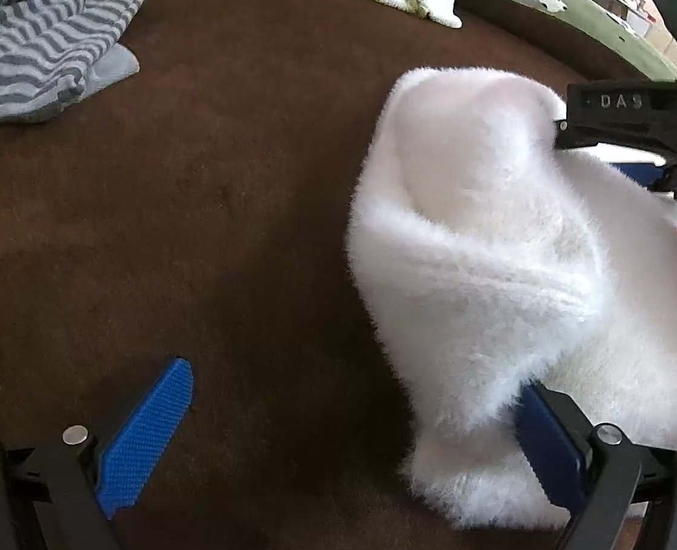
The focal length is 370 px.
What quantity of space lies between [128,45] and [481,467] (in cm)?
36.6

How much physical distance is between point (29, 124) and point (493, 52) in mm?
531

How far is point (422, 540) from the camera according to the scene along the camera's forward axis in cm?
10.4

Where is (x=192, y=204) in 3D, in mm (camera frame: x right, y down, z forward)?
(-69, -33, 162)

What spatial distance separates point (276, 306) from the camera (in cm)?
14.4

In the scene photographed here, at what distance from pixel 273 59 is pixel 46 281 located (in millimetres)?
234

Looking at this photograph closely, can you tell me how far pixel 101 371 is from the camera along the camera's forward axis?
0.360ft

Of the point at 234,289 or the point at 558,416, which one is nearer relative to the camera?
the point at 558,416

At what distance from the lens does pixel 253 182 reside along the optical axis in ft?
0.59

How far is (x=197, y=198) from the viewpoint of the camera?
16.4cm

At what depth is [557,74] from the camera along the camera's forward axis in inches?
17.81

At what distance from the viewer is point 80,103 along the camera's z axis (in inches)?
7.23

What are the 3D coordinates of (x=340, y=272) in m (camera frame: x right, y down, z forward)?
(0.001, -0.001, 0.160)

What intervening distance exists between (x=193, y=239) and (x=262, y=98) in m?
0.12

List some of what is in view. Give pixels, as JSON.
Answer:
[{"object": "crumpled grey striped garment", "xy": [27, 31]}]

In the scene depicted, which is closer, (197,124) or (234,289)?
(234,289)

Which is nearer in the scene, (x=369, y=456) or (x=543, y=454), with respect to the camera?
(x=543, y=454)

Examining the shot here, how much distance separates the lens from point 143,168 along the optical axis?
0.17 metres
